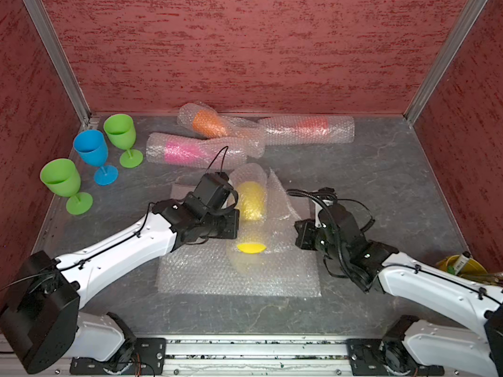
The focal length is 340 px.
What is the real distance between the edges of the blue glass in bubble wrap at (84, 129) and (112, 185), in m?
0.194
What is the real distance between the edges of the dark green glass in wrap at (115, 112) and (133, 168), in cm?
19.7
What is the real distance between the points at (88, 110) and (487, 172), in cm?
127.1
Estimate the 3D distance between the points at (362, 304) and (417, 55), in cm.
76.2
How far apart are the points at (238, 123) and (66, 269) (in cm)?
75.0
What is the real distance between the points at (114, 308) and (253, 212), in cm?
40.8
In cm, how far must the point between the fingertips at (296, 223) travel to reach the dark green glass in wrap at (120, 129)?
58.0
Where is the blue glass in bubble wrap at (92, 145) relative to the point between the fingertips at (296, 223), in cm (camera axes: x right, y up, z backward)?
-56.3, 20.3, -9.8
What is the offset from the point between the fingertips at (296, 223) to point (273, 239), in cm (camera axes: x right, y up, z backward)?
-6.2, -3.1, 3.2
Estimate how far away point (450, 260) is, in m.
0.790
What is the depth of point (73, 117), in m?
1.211
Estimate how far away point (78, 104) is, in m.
1.203
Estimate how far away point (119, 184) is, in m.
1.051
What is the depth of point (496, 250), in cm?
87.7
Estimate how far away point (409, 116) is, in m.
1.248
